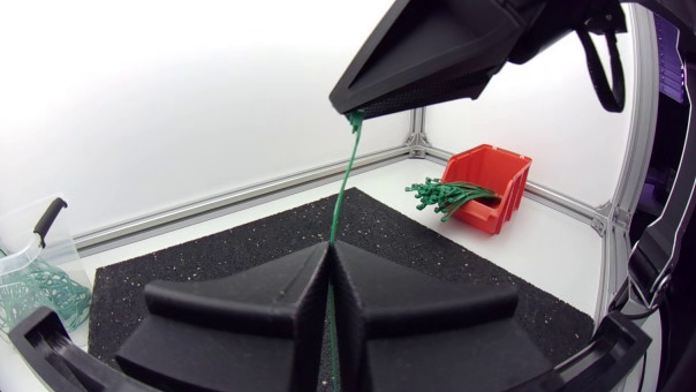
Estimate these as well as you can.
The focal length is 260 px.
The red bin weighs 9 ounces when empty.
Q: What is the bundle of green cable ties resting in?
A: The red bin
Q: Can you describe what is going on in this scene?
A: Black robot grippers are handling a thin green strand above a dark speckled mat in a white-walled enclosure with metal framing. A red bin with a bunch of green cable ties sits toward the back right. A clear container with tangled green items is at the left edge.
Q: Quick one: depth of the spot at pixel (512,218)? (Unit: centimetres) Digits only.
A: 51.8
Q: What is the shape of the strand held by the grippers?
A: Long and thin
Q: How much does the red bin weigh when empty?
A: 9 ounces
